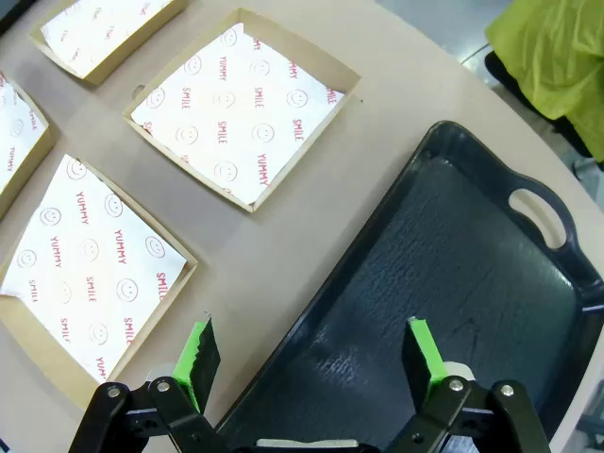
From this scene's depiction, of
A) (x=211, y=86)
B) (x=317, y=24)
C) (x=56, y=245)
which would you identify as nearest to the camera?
(x=56, y=245)

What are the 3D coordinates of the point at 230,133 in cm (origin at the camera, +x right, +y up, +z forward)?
(-5.8, 8.1, 26.3)

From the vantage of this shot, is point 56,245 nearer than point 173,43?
Yes

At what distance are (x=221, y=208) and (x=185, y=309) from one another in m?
0.081

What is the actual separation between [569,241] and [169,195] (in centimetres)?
37.2

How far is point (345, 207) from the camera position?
0.267m

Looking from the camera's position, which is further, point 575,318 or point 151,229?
point 575,318

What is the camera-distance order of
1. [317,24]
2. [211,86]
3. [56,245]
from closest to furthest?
[56,245] < [211,86] < [317,24]

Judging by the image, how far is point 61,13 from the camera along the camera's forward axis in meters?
0.259

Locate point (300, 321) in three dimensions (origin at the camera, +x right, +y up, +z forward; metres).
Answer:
(-0.001, -0.057, 0.219)

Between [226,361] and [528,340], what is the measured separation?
0.275m

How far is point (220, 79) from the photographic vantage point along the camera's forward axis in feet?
0.888

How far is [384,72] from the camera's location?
297mm

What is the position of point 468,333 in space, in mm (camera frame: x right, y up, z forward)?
(141, -84, 259)

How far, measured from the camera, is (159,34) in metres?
0.274

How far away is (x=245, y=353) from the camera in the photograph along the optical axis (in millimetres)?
240

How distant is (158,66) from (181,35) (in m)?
0.042

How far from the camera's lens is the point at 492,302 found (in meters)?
0.267

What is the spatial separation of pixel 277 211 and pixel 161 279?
10.2 cm

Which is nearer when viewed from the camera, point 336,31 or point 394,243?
point 394,243

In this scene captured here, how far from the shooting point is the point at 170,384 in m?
0.089

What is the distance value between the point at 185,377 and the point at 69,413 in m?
0.221

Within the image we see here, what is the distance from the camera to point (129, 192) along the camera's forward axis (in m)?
0.247
